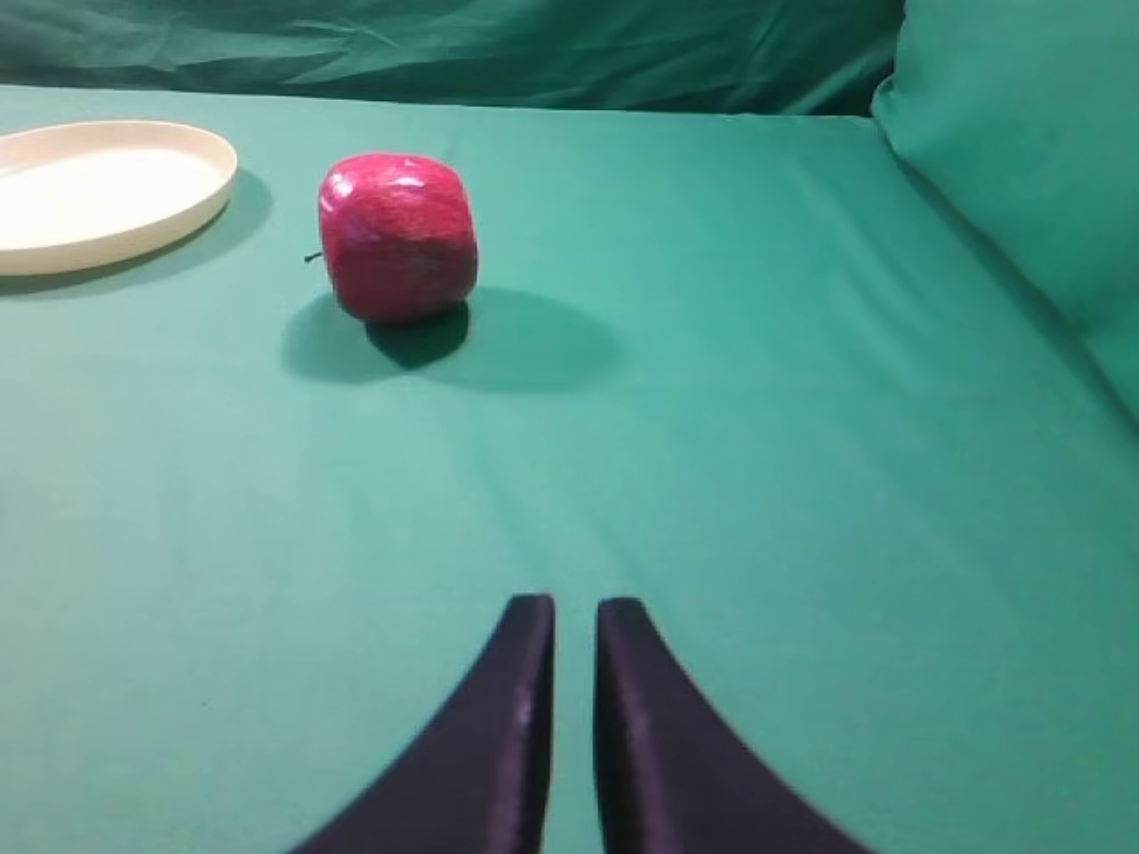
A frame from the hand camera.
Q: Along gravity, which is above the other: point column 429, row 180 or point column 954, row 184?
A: Point column 429, row 180
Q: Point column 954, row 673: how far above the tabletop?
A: 0.0cm
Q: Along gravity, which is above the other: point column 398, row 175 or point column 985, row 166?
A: Point column 398, row 175
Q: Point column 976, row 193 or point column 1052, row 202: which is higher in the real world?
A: Point column 1052, row 202
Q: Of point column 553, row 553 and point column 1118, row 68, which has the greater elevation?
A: Point column 1118, row 68
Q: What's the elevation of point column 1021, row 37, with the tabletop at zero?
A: 10.8cm
